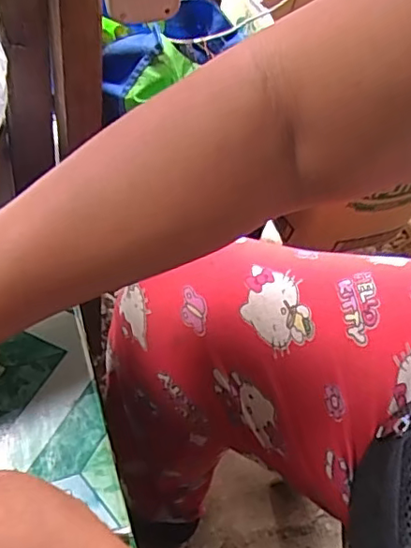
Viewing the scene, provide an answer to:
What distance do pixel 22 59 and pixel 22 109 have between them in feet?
0.20

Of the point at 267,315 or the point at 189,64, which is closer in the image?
the point at 267,315

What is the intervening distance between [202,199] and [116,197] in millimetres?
42

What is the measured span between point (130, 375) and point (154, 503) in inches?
9.99

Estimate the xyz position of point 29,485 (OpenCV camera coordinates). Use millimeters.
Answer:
(-78, 93, 252)

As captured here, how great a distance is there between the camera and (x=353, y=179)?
0.924 feet

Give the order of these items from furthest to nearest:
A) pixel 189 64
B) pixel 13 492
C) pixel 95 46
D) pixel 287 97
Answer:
pixel 189 64 → pixel 95 46 → pixel 287 97 → pixel 13 492

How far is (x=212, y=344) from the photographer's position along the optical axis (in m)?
0.41

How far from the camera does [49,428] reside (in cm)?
30.7

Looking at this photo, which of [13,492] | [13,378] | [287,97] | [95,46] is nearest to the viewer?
[13,492]

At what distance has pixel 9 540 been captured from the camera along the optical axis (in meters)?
0.22

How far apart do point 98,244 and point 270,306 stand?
171mm

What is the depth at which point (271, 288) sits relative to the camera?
414mm

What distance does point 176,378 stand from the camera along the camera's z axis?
1.427ft

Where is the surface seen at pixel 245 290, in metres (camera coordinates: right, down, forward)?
(0.029, 0.012, 0.415)

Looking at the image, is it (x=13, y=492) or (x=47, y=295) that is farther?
(x=47, y=295)

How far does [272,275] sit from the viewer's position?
0.42m

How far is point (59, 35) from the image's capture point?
481 millimetres

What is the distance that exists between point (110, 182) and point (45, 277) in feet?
0.18

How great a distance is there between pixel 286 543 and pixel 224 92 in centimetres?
74.6

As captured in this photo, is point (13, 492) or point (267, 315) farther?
point (267, 315)

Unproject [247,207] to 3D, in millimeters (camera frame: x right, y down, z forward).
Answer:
(21, -34, 290)

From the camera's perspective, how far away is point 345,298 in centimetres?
41.4
